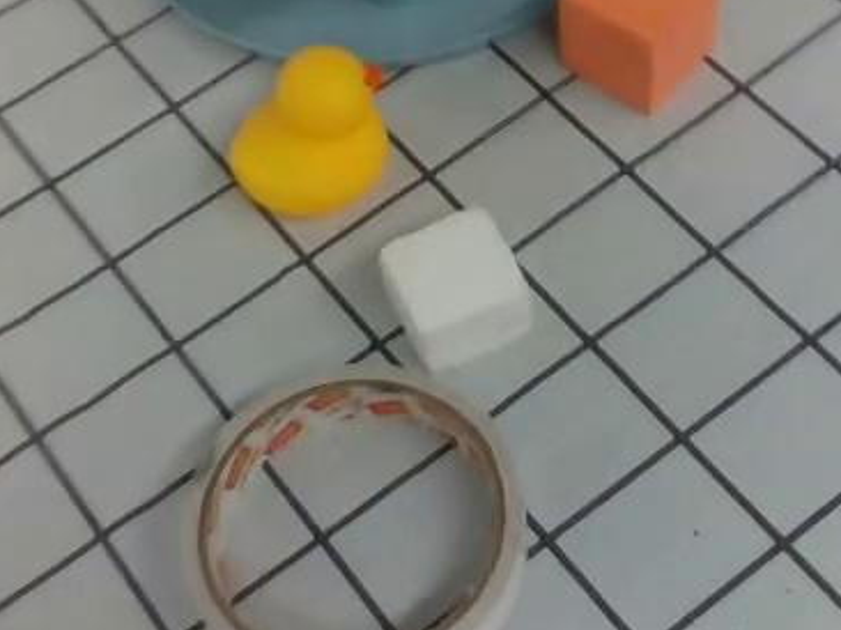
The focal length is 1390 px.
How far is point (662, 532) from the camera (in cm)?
37.8
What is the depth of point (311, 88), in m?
0.42
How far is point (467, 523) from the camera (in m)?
0.38
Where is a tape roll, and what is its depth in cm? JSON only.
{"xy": [283, 417], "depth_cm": 39.2}
